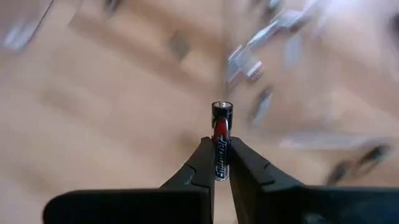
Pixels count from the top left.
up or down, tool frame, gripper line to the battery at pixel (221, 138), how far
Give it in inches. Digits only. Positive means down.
-0.4
